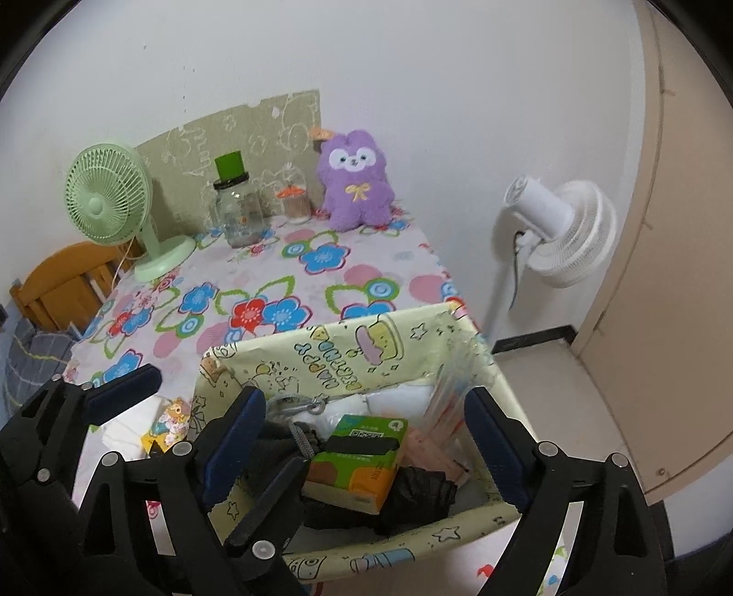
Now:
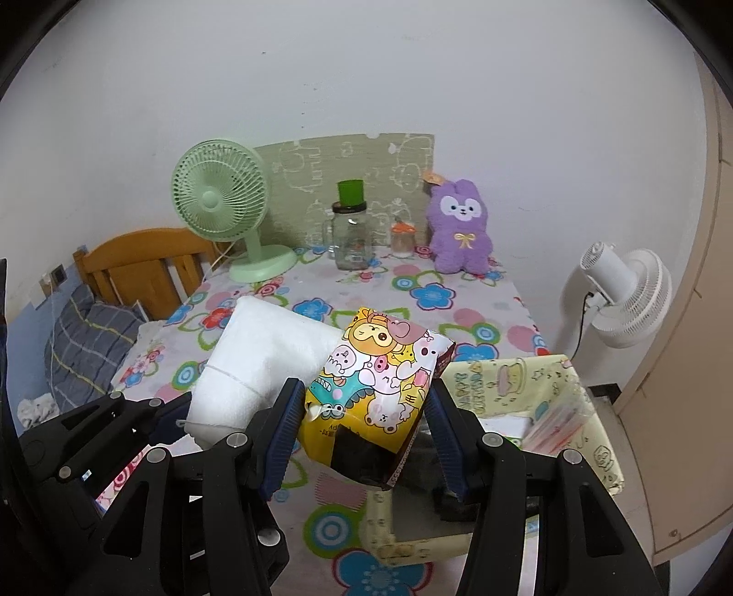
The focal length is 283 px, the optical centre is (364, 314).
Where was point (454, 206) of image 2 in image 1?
[343, 159]
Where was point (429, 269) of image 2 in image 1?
[324, 230]
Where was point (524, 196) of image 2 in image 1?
[430, 138]
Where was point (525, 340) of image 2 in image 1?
[431, 291]
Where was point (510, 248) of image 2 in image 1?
[422, 195]
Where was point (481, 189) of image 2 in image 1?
[377, 136]
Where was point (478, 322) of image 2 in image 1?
[373, 278]
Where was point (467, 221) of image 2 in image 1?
[359, 171]
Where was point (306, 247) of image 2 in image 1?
[205, 232]
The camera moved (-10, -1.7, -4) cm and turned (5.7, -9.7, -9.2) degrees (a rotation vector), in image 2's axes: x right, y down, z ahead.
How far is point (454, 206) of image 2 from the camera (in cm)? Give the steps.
Same point in image 1: (343, 159)
Lens distortion: too large to triangulate
Estimated depth ≈ 54.0 cm
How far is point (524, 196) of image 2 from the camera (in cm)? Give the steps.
Same point in image 1: (430, 138)
Lens distortion: too large to triangulate
Estimated depth ≈ 57.4 cm
